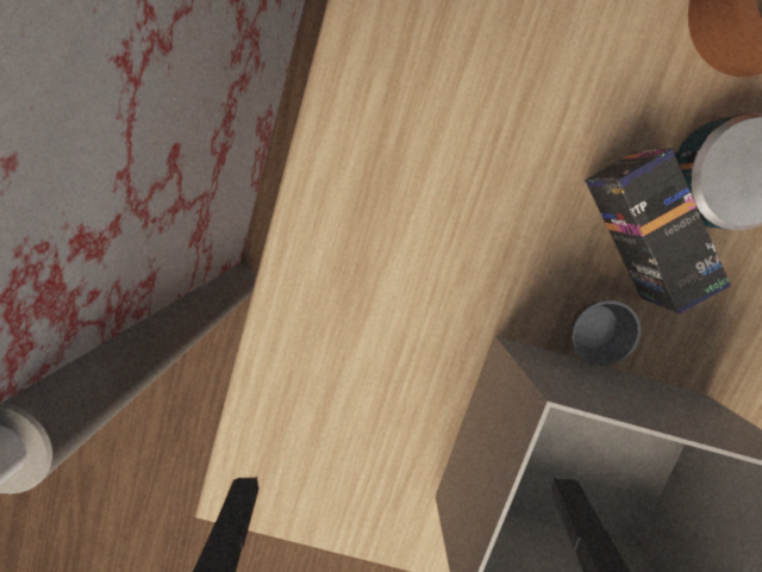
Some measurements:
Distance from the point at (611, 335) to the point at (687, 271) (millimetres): 84 mm
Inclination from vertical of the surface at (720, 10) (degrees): 0°
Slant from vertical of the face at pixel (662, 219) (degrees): 90°
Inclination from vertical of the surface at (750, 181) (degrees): 90°
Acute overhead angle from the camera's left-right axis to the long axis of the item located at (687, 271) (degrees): 59°
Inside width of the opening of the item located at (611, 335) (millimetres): 51 mm
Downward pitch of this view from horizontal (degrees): 77°
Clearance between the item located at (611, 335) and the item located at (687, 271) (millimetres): 18 mm
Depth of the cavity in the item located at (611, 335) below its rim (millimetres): 20 mm
